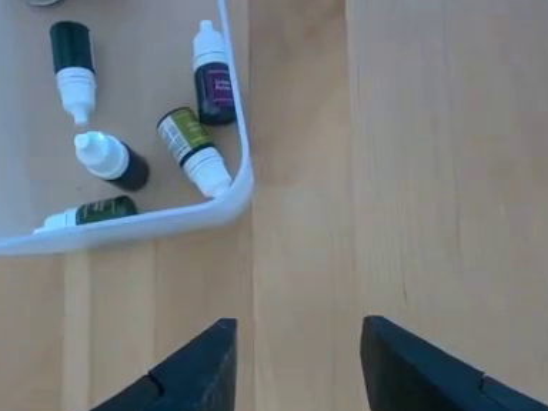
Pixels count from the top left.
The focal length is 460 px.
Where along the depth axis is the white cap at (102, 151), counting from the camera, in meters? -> 0.193 meters
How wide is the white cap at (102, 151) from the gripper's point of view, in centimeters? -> 2.2 centimeters
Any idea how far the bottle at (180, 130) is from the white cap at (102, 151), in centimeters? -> 3.6 centimeters
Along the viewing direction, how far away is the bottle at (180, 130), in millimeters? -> 208 millimeters
